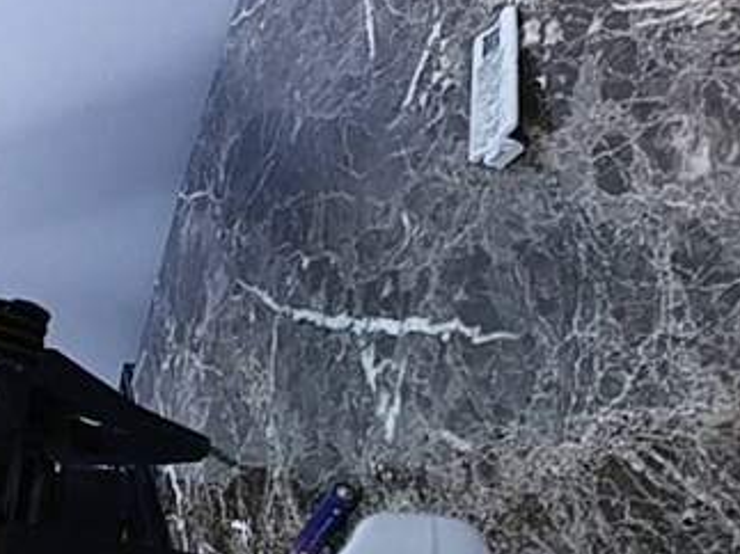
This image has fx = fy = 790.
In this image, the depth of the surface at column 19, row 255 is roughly 28 inches.
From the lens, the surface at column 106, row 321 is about 29 inches away.
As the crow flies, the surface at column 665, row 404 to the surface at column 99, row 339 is 27 inches.
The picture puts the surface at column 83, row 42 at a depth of 26 inches.
